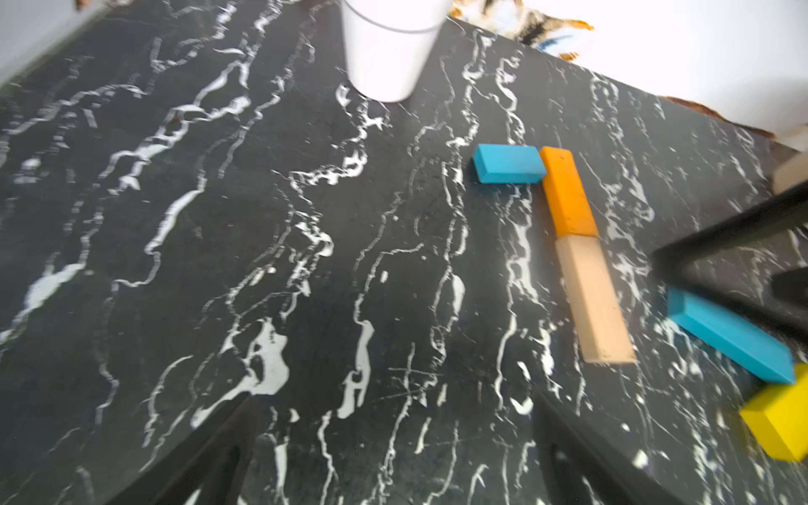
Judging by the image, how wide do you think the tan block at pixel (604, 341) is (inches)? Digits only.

1.4

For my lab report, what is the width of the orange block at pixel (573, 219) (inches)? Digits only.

1.3

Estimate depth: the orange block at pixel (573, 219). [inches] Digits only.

9.3

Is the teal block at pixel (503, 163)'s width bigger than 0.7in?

Yes

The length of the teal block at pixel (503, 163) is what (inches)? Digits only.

2.5

